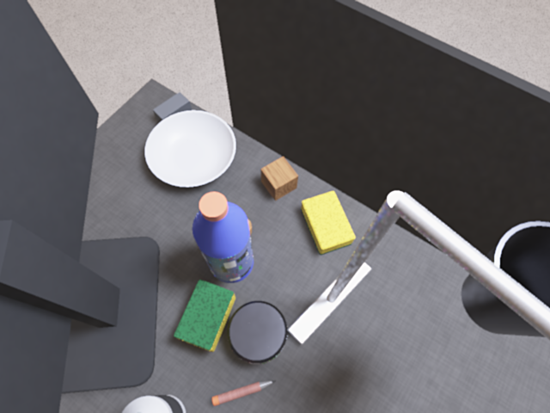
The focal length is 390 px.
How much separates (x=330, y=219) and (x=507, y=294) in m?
0.38

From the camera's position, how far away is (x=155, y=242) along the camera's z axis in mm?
626

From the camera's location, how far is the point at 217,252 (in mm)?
471

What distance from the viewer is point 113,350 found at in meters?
0.56

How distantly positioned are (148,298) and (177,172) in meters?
0.22

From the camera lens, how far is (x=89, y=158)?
0.58m

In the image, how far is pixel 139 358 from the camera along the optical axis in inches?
21.82

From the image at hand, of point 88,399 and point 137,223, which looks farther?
point 137,223

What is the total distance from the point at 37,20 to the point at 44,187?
0.20 metres

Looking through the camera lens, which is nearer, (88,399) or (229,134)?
(88,399)

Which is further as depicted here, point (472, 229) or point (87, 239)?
point (472, 229)

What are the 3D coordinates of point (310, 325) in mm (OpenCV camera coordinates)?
(52, 174, 572)

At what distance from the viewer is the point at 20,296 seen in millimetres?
375

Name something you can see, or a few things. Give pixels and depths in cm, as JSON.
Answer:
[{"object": "cube", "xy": [279, 178], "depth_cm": 63.6}, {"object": "sponge", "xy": [326, 223], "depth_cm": 61.7}, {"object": "bowl", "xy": [190, 148], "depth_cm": 70.6}]

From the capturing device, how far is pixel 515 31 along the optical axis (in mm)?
2075

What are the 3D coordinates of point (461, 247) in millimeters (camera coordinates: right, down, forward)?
(123, 27, 255)

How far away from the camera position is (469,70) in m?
0.60

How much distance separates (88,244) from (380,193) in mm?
704
